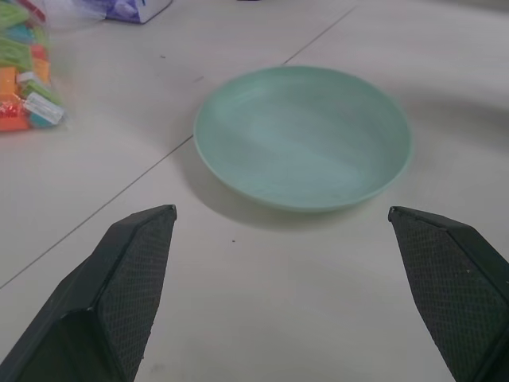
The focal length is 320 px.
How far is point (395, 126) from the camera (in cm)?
28.9
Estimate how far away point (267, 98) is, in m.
0.34
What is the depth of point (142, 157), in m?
0.30
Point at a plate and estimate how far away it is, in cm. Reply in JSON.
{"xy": [303, 136], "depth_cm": 30.4}
